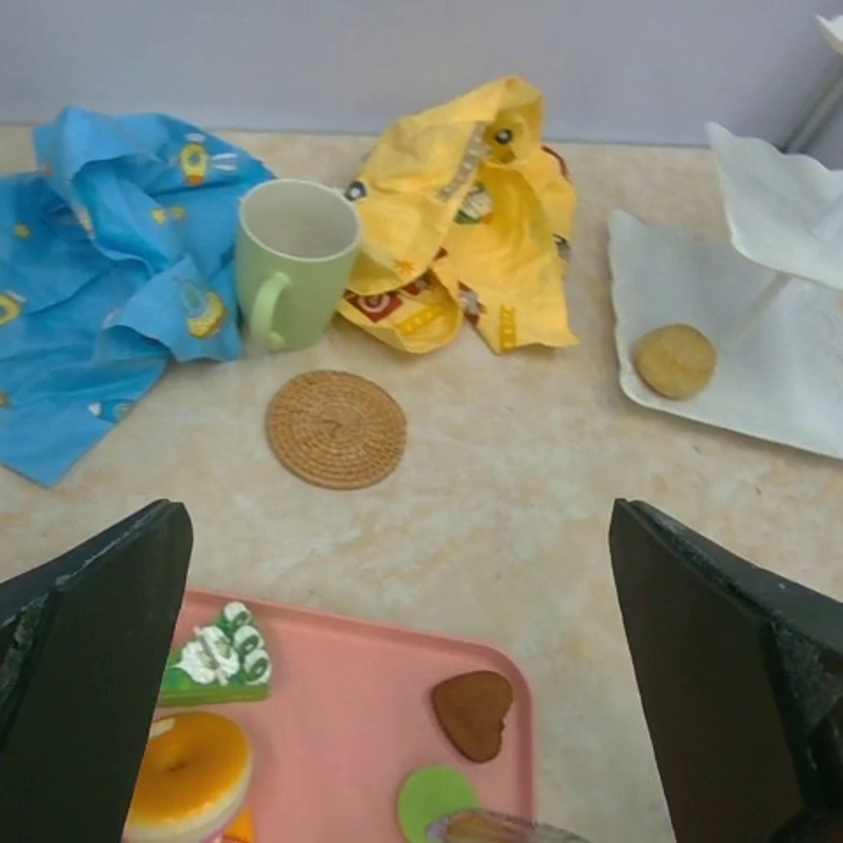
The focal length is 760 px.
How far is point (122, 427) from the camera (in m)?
0.493
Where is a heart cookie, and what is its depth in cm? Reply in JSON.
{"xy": [475, 694], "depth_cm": 43.1}
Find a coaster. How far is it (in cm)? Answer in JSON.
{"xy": [336, 420], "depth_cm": 53.2}
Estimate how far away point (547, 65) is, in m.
0.784
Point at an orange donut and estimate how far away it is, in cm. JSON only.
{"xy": [195, 763], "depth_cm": 34.5}
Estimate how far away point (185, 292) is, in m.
0.503
